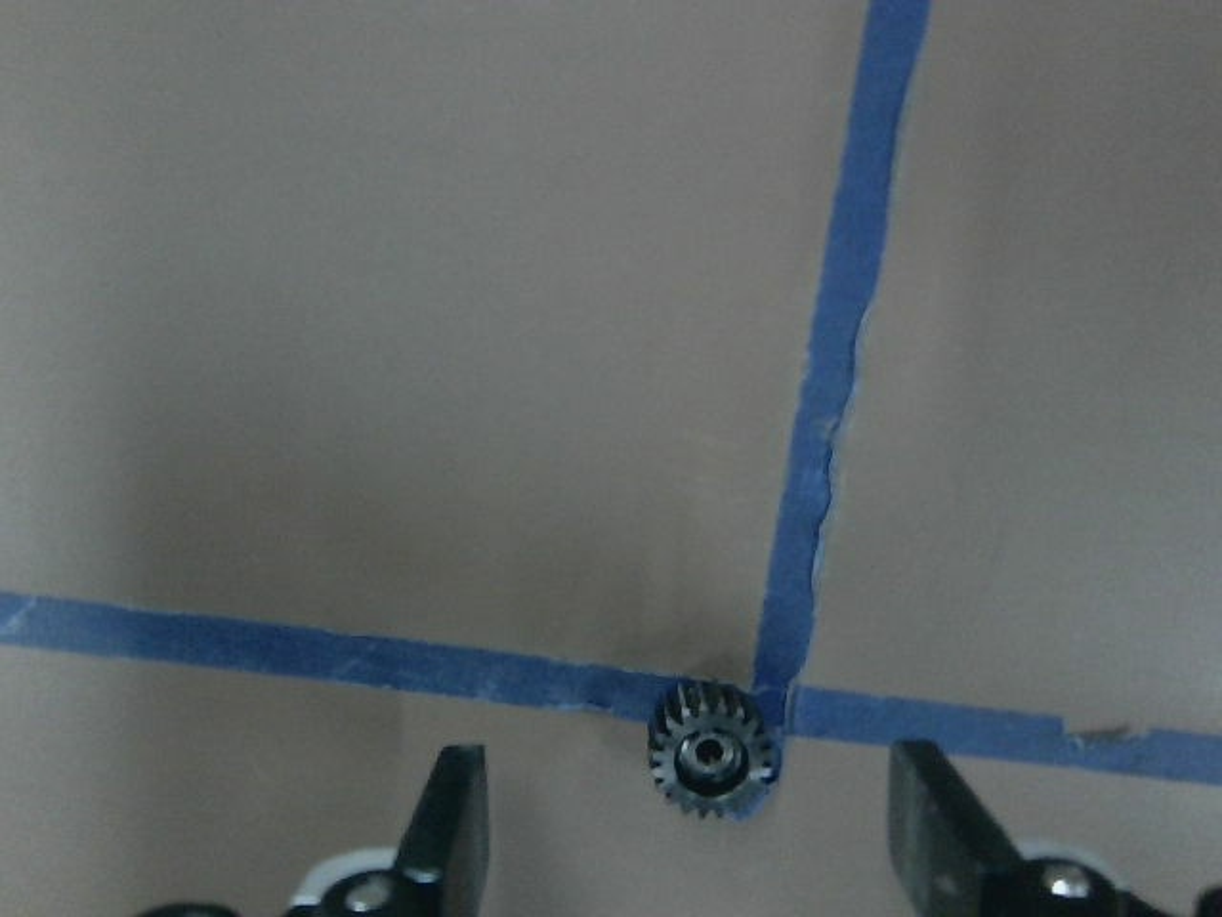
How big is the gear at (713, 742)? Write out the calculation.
True size ≈ 2.4 cm
Endpoints: (713, 682), (713, 812)
Size in pixels = 812 − 682 = 130 px
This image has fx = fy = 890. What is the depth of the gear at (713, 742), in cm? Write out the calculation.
Depth = focal length × true size / size in pixels = 890 × 2.4 / 130 = 16.4 cm
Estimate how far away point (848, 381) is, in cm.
15.5
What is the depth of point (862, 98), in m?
0.147
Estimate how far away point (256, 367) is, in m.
0.154
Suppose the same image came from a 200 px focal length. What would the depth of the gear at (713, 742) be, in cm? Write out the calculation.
Depth = focal length × true size / size in pixels = 200 × 2.4 / 130 = 3.7 cm
